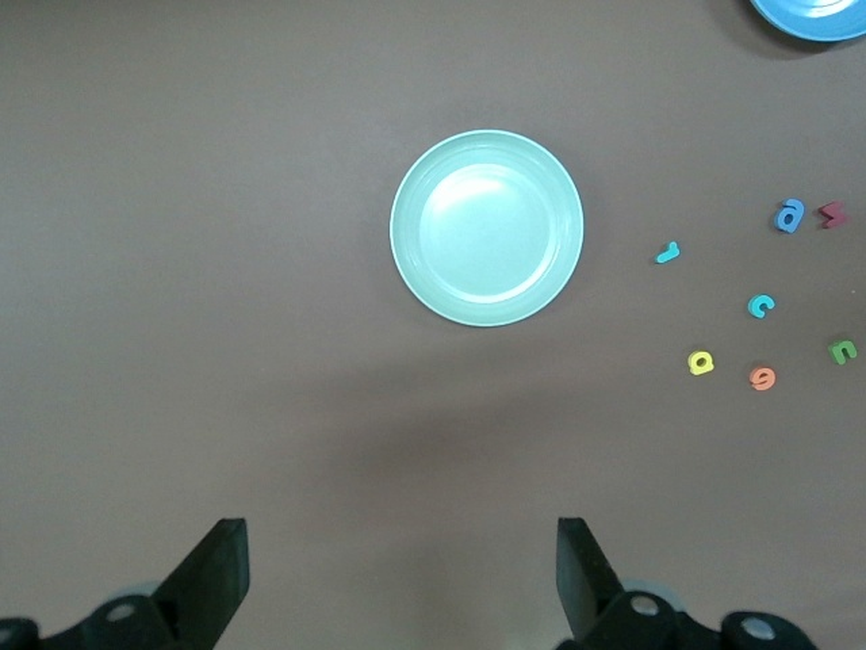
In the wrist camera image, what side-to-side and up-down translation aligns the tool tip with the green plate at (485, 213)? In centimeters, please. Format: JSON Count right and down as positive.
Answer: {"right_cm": 6.0, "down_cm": -15.1}
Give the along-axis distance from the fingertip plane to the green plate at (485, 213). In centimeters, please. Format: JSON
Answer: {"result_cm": 39.9}
